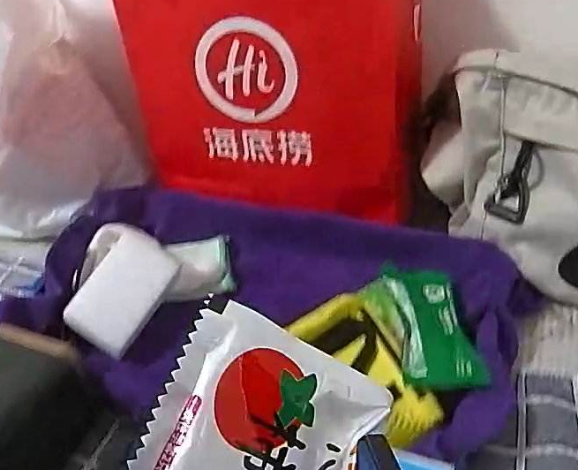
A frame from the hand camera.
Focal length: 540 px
What distance separates point (x=311, y=109) from the camera?
=> It's 40.8 cm away.
Find the distance between point (x=250, y=226) and the camera.
=> 46.7 cm.
Measure point (x=555, y=135) to point (x=502, y=75), straight line.
=> The distance is about 5.6 cm.
Going by depth from the camera, is point (x=502, y=75) the nearer one relative to point (x=523, y=468)? Return a boolean.
=> false
What distance separates point (x=514, y=249) from the camera?
=> About 38.6 cm from the camera.
How far off is point (x=555, y=135) from whoever took this picture?
=> Its depth is about 34.8 cm.
Quick one: depth of point (x=263, y=311)?
=> Estimated at 40.3 cm.
